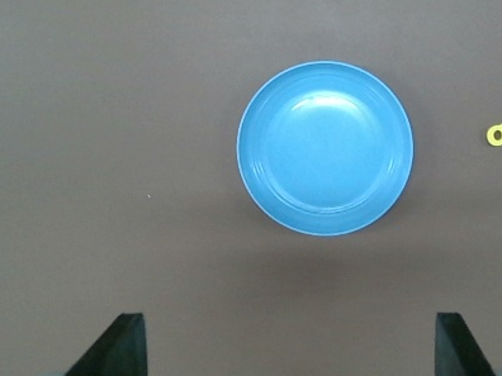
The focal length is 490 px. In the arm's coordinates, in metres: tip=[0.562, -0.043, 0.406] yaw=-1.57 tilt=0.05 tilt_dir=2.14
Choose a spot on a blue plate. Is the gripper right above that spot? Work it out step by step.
Blue plate: pixel (323, 133)
Spot straight below the gripper: (330, 151)
Offset right in the picture: about -0.007 m
Offset up in the picture: about 0.020 m
Picture right, in the arm's axes = (cos(yaw), sin(yaw)) = (cos(-1.57), sin(-1.57)) = (0.001, -1.000)
Picture up, in the arm's axes = (-sin(yaw), cos(yaw)) = (1.000, 0.001)
Move = offset right * picture right + offset up * picture up = -0.007 * (0.001, -1.000) + 0.020 * (1.000, 0.001) = (0.020, 0.007) m
New position = tip + move = (0.562, -0.043) + (0.020, 0.007) = (0.582, -0.036) m
Length of the move = sqrt(0.020^2 + 0.007^2) = 0.021 m
Lined up (within 0.02 m)? 0.021 >= 0.02, so no
